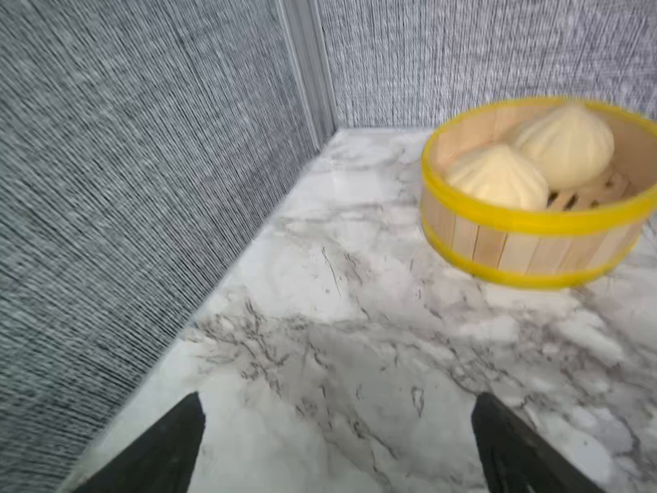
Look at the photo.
pixel <185, 172> compared to the bare marble table at <355, 341>, nearer	bare marble table at <355, 341>
measured distance pixel <318, 377> to the bare marble table at <355, 341> (millimetres)	36
the round yellow-rimmed basket at <526, 252> depth value (millimetres)	176
pixel <522, 440> z distance from camera (millimetres)	70
